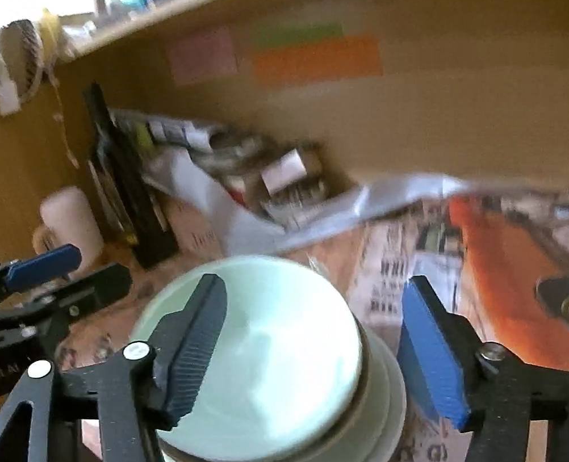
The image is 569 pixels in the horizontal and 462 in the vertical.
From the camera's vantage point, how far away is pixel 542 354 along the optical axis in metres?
0.219

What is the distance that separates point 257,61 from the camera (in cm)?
51.4

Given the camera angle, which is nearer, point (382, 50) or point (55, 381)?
point (55, 381)

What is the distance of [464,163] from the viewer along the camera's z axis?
1.589 ft

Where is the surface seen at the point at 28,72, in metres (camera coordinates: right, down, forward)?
(-0.360, -0.201, 0.351)

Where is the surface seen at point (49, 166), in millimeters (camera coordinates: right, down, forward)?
(-364, -87, 445)

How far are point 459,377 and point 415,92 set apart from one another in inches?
18.84

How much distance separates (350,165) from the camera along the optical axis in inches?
21.71

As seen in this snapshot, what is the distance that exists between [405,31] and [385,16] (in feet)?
0.122

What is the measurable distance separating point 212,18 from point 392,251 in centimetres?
40.9

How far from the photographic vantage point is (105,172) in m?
0.427

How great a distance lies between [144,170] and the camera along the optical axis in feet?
1.493

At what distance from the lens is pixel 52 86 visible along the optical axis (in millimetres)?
417

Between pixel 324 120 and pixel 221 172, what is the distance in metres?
0.180

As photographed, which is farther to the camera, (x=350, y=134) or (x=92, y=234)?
(x=350, y=134)

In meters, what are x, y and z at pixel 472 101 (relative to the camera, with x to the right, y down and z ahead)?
(0.273, -0.184, 0.433)

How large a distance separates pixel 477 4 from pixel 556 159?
26.9 cm

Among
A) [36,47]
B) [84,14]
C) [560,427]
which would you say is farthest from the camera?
[84,14]

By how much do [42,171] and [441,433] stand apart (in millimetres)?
576

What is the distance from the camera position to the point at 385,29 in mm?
426

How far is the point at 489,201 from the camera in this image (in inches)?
18.26

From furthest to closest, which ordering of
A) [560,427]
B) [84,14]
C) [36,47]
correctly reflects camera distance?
[84,14] → [36,47] → [560,427]

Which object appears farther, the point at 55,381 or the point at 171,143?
the point at 171,143
